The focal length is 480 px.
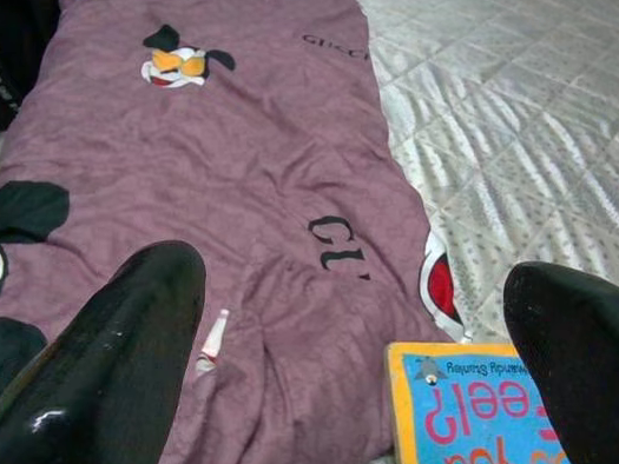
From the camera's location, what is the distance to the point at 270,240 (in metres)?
0.42

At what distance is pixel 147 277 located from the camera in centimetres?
8.1

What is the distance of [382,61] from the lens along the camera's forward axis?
713 mm

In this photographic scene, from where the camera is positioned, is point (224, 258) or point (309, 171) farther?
point (309, 171)

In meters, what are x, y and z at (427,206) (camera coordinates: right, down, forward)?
(0.128, -0.027, 0.514)

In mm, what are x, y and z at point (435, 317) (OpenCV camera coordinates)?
(105, 72, 390)

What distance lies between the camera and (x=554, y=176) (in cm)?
56.5

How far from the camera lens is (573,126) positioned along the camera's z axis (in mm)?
641

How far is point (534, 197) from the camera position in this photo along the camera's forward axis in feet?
1.76

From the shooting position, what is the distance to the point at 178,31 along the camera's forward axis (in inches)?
26.65

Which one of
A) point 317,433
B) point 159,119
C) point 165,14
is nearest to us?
point 317,433

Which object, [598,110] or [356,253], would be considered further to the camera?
[598,110]

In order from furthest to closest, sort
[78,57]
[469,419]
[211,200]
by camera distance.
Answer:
1. [78,57]
2. [211,200]
3. [469,419]

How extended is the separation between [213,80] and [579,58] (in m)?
0.60

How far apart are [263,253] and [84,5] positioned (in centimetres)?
54.8

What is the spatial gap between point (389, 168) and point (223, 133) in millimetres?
188

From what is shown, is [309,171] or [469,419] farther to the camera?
[309,171]

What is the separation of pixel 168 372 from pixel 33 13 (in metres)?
1.11

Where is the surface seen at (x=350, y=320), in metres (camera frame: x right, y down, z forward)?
(0.031, 0.066, 0.349)

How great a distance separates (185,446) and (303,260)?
192 mm

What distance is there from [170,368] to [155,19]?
2.358ft

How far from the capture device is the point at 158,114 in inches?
21.66

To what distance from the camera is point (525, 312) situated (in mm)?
90
